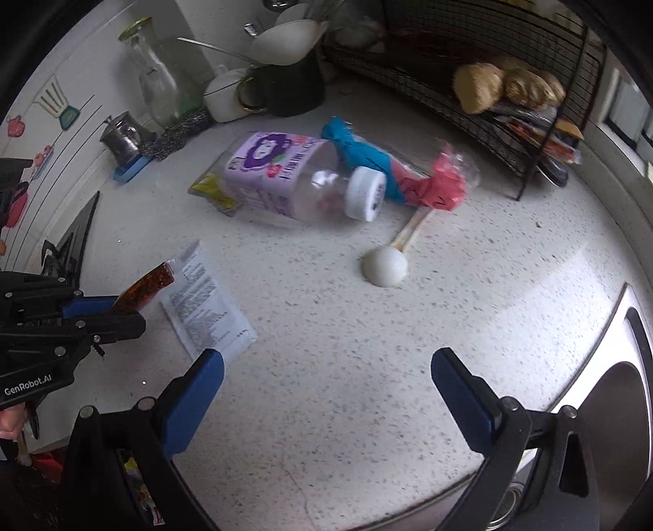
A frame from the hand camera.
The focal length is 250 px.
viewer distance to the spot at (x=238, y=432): 14.9 centimetres
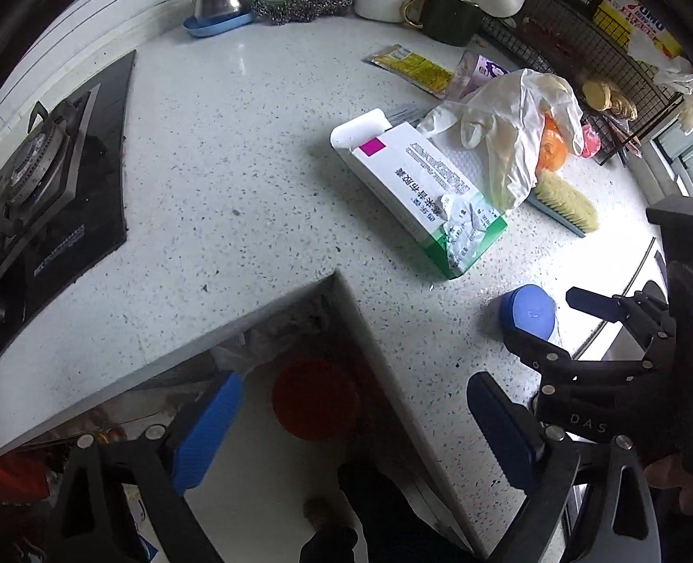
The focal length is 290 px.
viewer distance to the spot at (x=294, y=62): 24.1 centimetres
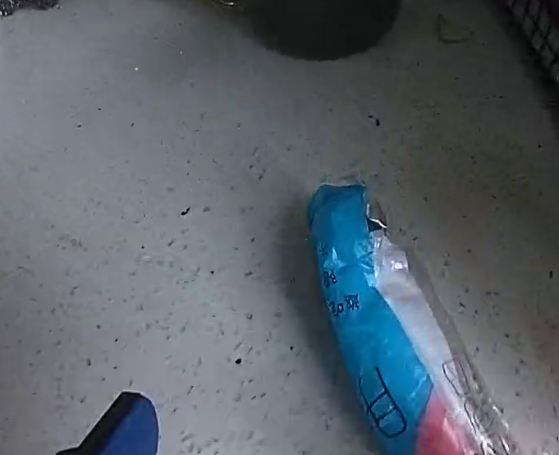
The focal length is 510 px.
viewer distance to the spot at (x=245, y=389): 16.7 centimetres
